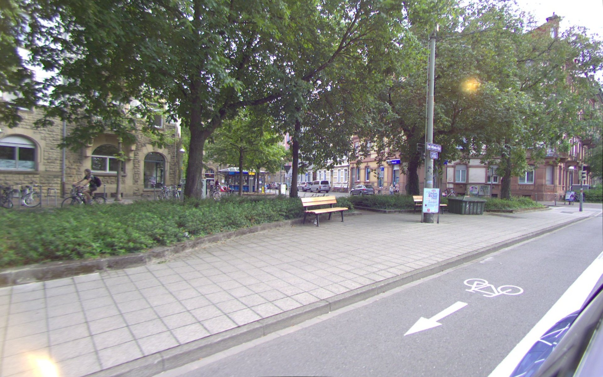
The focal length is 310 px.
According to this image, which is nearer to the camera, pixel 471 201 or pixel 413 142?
pixel 471 201

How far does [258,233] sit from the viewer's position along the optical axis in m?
7.69

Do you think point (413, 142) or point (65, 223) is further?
point (413, 142)

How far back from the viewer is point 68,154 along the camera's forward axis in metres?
20.4

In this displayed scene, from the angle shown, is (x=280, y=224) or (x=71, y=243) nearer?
(x=71, y=243)

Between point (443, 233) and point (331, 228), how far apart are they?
3257mm

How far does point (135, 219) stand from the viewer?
5.64 metres

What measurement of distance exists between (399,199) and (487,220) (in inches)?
160

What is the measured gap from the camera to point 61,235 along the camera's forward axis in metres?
4.73

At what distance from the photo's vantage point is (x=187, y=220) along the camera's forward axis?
644 centimetres

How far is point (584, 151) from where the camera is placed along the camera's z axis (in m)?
44.1

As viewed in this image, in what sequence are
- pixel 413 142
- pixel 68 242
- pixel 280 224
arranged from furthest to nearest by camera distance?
1. pixel 413 142
2. pixel 280 224
3. pixel 68 242

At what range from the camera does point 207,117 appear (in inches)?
478

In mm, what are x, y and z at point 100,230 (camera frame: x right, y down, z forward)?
(-3139, 693, 4953)

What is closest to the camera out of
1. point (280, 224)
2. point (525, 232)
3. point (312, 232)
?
point (312, 232)

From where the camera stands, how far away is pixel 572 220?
14479 mm

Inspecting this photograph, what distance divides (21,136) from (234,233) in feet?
62.3

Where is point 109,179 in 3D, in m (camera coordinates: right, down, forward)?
(-13.38, -0.36, 22.21)

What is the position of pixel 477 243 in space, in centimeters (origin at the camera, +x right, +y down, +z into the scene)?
(454, 141, 787)

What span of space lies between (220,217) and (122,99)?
3.30 metres

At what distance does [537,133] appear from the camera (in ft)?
66.4

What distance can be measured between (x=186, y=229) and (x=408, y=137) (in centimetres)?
1600

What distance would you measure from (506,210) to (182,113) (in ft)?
55.9
